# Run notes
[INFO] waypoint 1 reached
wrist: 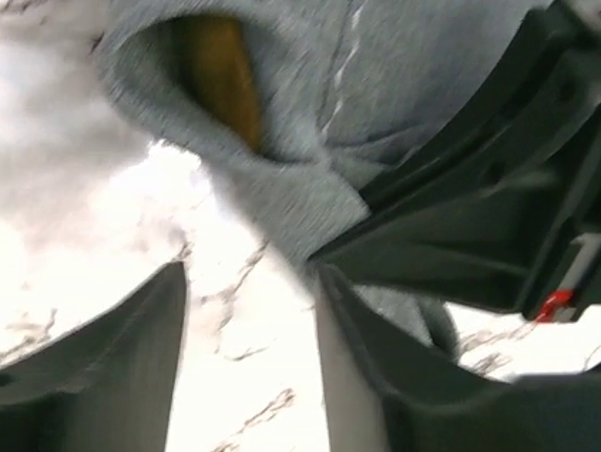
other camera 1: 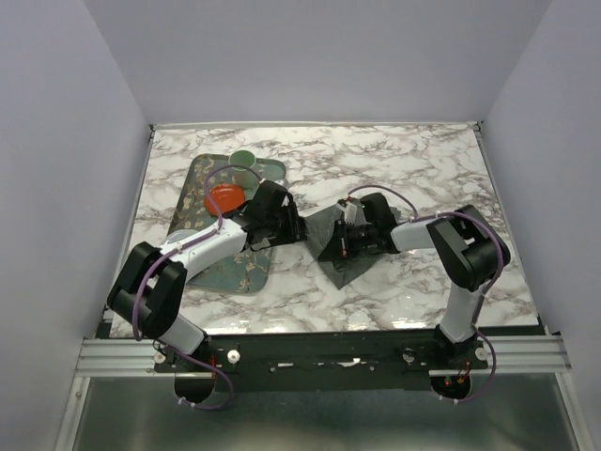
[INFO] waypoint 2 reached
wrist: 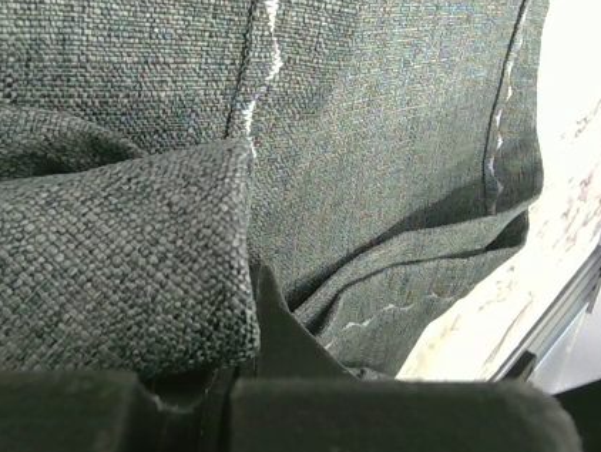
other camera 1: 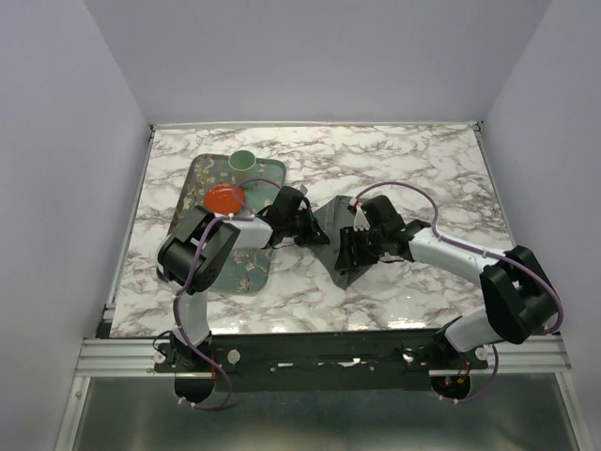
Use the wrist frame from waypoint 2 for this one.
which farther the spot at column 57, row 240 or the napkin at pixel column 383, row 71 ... the napkin at pixel column 383, row 71
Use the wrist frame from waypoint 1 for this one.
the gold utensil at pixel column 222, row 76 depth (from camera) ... 15.9 centimetres
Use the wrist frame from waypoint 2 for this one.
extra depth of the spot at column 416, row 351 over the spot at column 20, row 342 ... 22.5 centimetres
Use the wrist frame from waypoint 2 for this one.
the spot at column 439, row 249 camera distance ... 23.3 centimetres
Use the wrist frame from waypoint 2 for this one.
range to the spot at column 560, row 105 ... 33.4 centimetres
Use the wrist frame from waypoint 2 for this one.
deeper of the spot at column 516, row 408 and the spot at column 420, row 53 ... the spot at column 420, row 53
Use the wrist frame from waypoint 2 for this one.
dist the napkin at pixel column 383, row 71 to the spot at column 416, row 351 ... 17.3 centimetres
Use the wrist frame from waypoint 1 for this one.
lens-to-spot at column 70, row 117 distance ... 17.4 centimetres
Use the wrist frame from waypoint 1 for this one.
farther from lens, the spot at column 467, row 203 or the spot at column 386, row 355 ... the spot at column 467, row 203
